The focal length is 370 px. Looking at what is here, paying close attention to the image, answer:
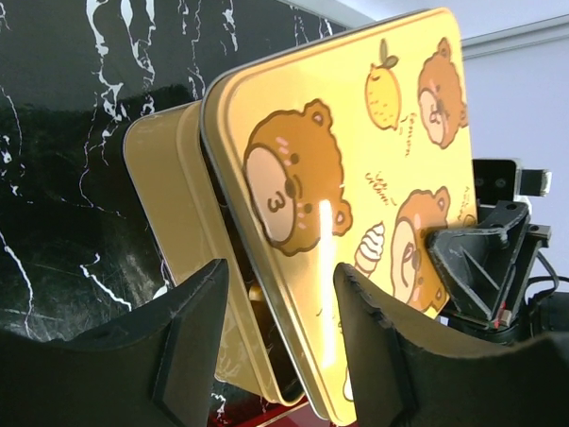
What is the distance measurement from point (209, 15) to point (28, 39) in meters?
0.111

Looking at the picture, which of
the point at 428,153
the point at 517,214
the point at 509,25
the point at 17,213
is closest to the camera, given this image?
the point at 17,213

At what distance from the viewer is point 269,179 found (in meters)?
0.141

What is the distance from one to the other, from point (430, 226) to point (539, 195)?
0.488ft

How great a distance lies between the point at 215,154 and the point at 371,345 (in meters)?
0.085

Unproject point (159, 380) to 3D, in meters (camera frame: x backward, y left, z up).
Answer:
(-0.070, 0.024, -0.032)

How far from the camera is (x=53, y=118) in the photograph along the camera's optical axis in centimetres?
16.3

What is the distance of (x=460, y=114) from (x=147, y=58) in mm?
189

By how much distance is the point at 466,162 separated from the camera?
244 millimetres

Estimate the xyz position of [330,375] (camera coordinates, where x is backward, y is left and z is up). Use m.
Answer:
(-0.174, -0.022, -0.078)

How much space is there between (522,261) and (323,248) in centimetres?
18.9

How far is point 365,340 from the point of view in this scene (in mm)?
96

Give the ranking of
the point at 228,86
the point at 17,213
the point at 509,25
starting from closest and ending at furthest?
the point at 228,86 < the point at 17,213 < the point at 509,25

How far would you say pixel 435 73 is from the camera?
207 mm

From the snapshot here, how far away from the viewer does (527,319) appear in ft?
1.008

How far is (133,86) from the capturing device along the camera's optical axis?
19.3 centimetres

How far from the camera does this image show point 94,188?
0.583 ft

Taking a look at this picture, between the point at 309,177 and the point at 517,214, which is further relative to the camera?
the point at 517,214

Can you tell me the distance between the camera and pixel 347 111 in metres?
0.166

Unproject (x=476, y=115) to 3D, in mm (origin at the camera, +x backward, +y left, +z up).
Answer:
(-666, -348, 178)

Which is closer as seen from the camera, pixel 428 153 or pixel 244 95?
pixel 244 95

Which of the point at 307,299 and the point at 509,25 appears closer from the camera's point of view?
the point at 307,299

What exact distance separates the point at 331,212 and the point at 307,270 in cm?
2.9
